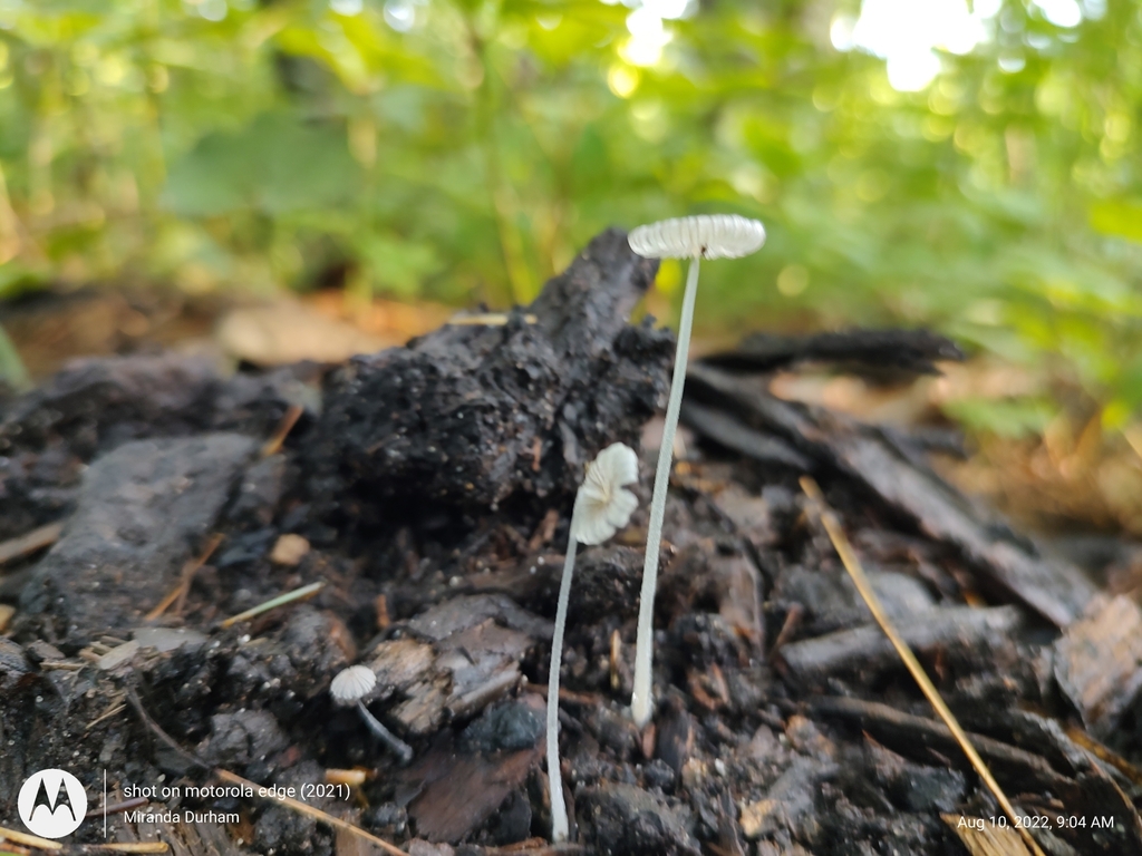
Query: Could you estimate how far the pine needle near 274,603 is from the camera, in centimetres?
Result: About 9.1 centimetres
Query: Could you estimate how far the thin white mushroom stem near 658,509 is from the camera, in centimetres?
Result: About 8.0 centimetres
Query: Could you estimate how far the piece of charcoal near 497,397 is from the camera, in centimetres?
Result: About 9.2 centimetres
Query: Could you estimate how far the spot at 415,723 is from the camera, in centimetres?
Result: About 7.9 centimetres
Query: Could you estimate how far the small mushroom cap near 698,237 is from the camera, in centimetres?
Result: About 7.4 centimetres
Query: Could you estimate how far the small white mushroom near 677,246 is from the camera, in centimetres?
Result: About 7.6 centimetres
